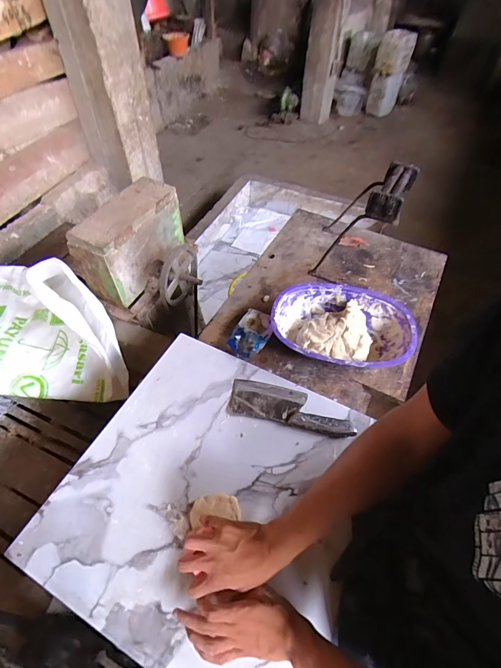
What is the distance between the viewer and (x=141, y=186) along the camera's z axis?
1.097 meters

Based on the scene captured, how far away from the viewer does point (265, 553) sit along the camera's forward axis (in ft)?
1.550

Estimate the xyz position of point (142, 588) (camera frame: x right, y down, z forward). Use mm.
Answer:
(-164, 386, 527)

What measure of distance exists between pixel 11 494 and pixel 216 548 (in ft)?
2.665

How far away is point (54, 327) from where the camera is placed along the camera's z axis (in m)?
1.112

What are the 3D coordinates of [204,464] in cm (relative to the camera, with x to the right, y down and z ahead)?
(-8.5, 24.0, 63.9)

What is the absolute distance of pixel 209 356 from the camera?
2.542 feet

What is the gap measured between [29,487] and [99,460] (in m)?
0.523

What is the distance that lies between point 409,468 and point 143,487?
443 millimetres

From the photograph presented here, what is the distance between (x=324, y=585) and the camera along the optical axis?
530 mm

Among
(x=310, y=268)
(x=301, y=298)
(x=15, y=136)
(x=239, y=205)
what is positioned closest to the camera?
(x=301, y=298)

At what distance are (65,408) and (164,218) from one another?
690 millimetres

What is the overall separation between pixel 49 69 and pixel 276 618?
6.648 ft

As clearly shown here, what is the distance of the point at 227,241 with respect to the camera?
239.1 centimetres

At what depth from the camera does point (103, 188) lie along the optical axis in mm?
1870

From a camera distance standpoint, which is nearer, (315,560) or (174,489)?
(315,560)

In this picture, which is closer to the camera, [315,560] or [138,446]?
[315,560]

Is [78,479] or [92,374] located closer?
[78,479]

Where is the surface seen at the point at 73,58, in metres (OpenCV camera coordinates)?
(-0.743, -1.156, 1.459)

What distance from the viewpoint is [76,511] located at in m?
0.591

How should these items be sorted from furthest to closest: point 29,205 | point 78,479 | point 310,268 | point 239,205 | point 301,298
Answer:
point 239,205 → point 29,205 → point 310,268 → point 301,298 → point 78,479

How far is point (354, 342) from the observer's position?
750mm

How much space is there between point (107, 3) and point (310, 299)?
144.1 cm
